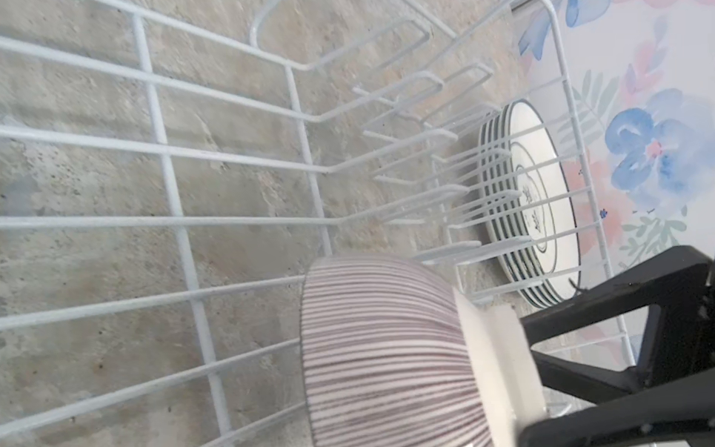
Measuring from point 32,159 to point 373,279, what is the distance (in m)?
0.12

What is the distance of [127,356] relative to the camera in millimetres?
178

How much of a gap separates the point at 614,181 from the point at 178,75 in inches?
26.14

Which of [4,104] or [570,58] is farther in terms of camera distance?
[570,58]

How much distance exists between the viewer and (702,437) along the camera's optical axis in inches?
4.72

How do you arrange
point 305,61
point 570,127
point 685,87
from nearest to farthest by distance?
point 305,61 < point 685,87 < point 570,127

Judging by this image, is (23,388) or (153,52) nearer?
(23,388)

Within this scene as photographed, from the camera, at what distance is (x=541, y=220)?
1.795ft

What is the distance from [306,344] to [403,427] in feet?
0.10

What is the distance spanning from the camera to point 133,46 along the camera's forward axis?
22.2cm

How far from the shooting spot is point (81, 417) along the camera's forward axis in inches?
6.30

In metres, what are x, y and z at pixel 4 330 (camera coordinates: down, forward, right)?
(0.032, 0.151, -0.108)

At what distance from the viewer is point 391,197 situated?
1.182ft

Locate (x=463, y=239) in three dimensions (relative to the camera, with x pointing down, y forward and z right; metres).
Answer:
(0.016, 0.442, 0.093)

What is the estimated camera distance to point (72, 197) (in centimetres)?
18.0

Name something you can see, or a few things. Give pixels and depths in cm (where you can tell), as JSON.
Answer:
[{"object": "bowl", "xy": [396, 430], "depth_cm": 11.9}, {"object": "rack", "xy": [158, 74]}]

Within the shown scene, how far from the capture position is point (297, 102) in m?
0.30

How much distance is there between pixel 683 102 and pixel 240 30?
2.108ft
